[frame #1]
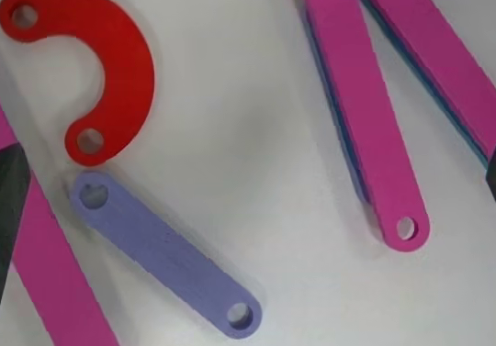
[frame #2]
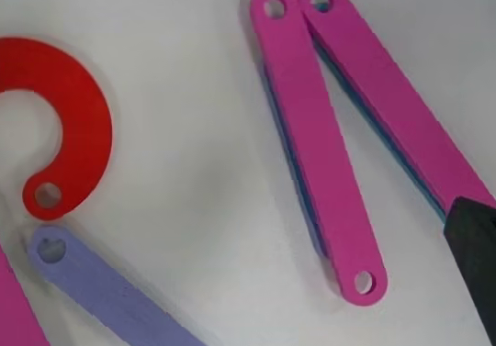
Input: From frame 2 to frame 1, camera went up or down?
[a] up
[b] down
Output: [b] down
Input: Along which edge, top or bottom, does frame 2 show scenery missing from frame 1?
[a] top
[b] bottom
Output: [a] top
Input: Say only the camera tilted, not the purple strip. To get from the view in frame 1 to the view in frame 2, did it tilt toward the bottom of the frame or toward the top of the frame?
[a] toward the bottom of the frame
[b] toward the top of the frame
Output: [b] toward the top of the frame
